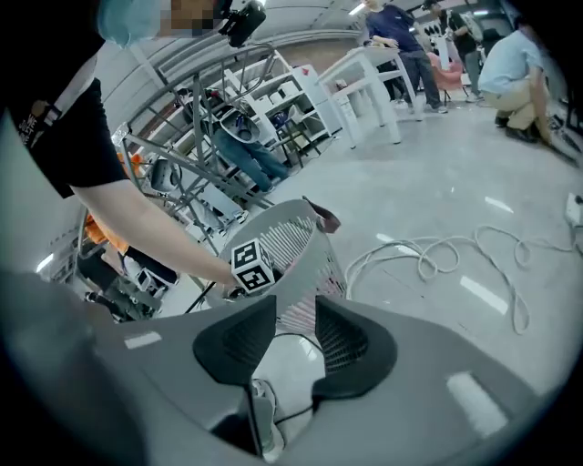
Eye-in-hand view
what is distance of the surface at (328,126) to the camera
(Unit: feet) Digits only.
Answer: 7.5
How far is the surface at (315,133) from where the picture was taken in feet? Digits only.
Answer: 8.6
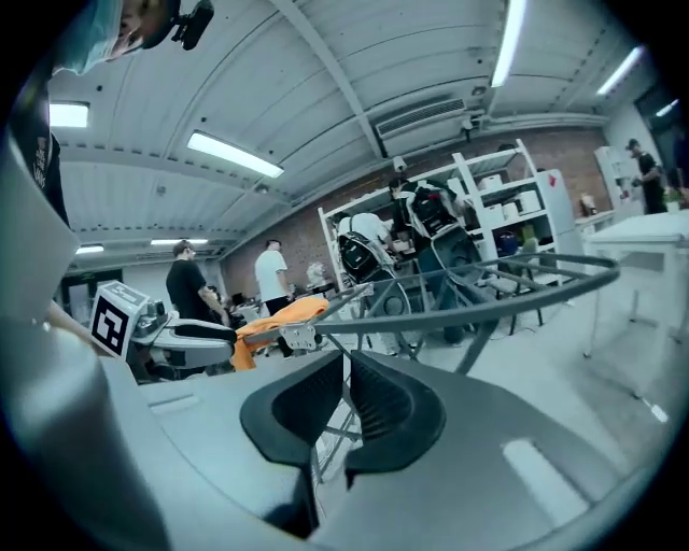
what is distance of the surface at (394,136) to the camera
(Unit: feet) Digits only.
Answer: 5.9
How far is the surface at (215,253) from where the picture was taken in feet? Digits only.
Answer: 14.0
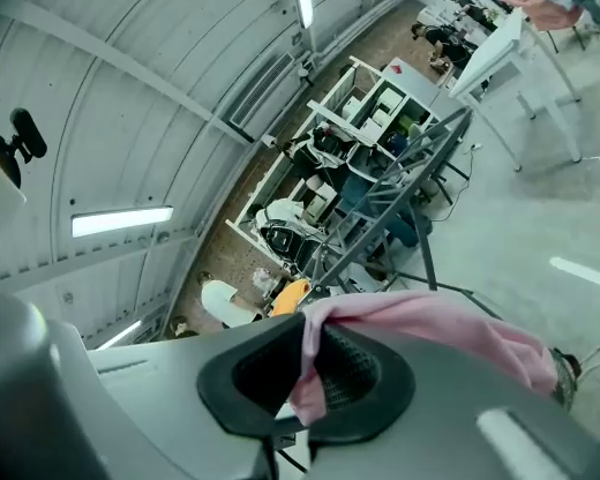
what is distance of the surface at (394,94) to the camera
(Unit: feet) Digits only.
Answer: 5.6
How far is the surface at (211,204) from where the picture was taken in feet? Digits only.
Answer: 9.7
